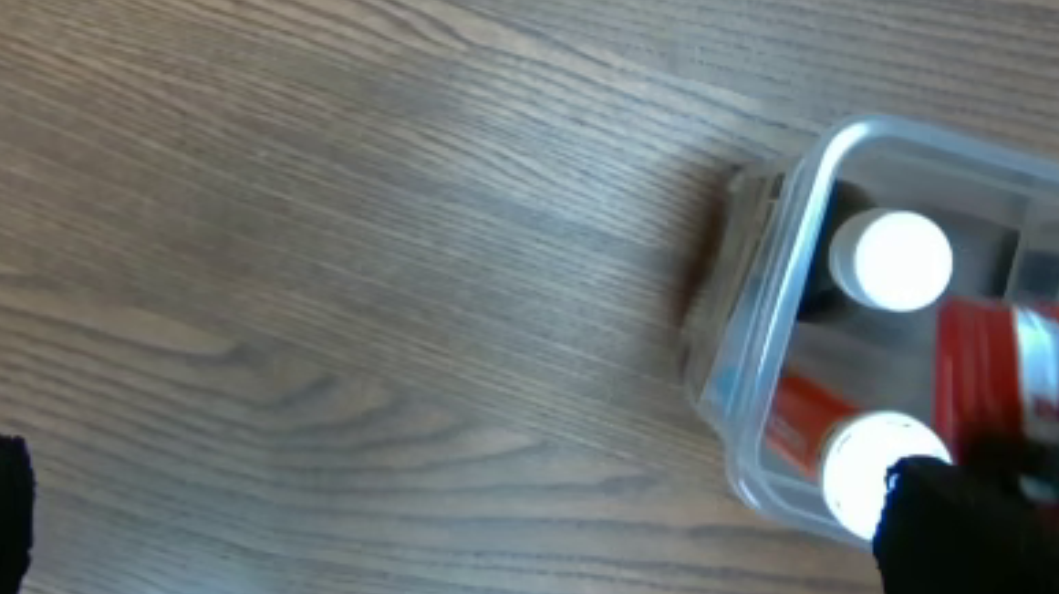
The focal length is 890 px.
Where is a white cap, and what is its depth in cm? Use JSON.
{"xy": [890, 255], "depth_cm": 26.1}
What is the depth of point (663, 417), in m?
0.37
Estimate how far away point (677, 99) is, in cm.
37.5
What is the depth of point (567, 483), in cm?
36.8
